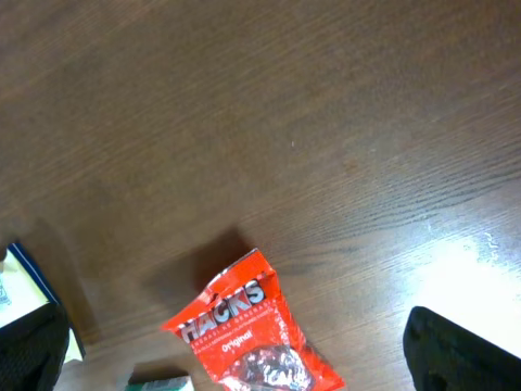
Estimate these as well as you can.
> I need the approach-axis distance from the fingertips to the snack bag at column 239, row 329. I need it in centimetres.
Something like 16.3 centimetres.
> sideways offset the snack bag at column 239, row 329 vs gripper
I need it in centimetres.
Approximately 0.3 centimetres to the right.
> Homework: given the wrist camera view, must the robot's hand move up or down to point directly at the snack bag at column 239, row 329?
Down, in the camera frame.
